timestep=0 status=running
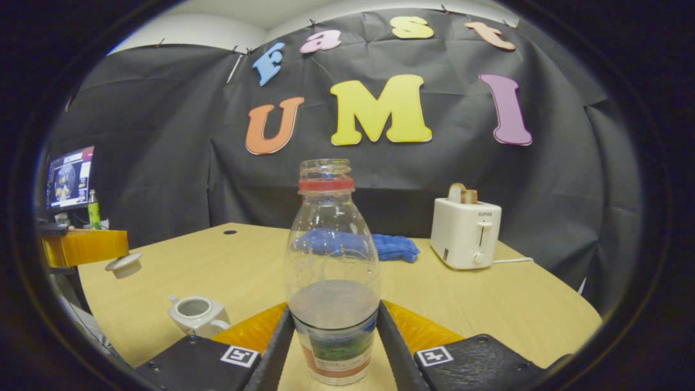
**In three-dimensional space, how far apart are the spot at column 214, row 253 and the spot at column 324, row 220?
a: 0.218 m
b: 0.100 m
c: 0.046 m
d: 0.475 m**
d

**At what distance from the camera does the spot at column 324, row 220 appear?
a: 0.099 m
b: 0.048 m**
a

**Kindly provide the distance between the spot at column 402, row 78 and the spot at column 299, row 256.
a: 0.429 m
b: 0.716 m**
b

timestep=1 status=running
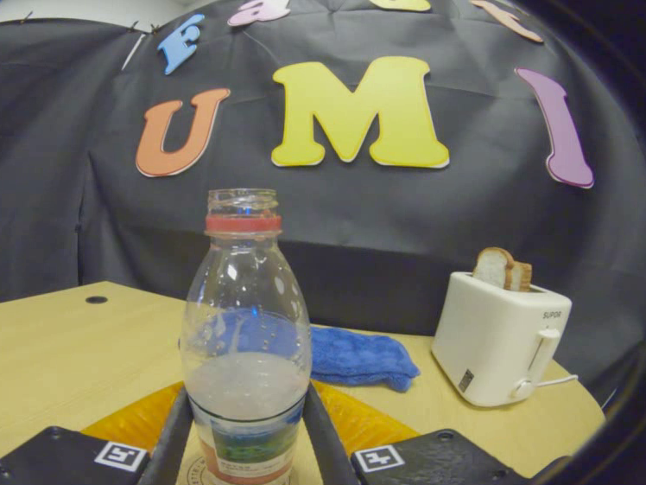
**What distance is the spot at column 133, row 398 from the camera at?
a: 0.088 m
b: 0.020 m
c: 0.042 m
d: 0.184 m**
d

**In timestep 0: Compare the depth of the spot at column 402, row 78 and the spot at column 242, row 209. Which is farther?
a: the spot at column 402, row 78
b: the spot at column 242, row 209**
b

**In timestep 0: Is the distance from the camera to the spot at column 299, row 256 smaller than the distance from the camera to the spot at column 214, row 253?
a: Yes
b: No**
a

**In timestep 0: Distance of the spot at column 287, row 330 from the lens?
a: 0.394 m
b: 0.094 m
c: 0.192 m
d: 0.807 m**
b

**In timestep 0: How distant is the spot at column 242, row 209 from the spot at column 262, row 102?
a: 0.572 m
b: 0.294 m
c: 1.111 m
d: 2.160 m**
a

